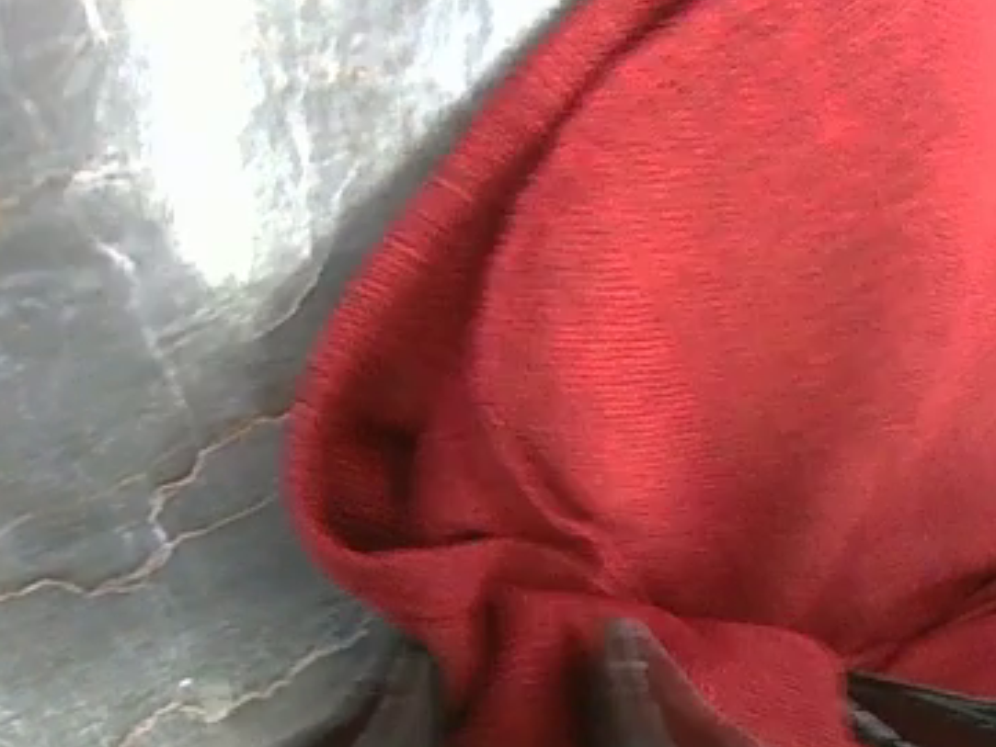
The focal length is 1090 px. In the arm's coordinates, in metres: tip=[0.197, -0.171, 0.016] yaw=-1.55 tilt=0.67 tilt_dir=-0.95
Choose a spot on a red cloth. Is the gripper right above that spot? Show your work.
Red cloth: pixel (851, 312)
Spot straight below the gripper: (519, 646)
Error right in the picture ≈ 0.062 m
Error up in the picture ≈ 0.035 m
Picture right, in the arm's axes = (cos(yaw), sin(yaw)) = (cos(-1.55), sin(-1.55)) = (0.021, -1.000)
Picture up, in the arm's axes = (-sin(yaw), cos(yaw)) = (1.000, 0.021)
Move = error right × picture right + error up × picture up = 0.062 × (0.021, -1.000) + 0.035 × (1.000, 0.021) = (0.036, -0.061) m
New position = tip + move = (0.197, -0.171) + (0.036, -0.061) = (0.233, -0.232) m
Distance to move = √(0.036² + (-0.061)²) = 0.071 m
Lined up (within 0.02 m)? 0.071 ≥ 0.02, so no
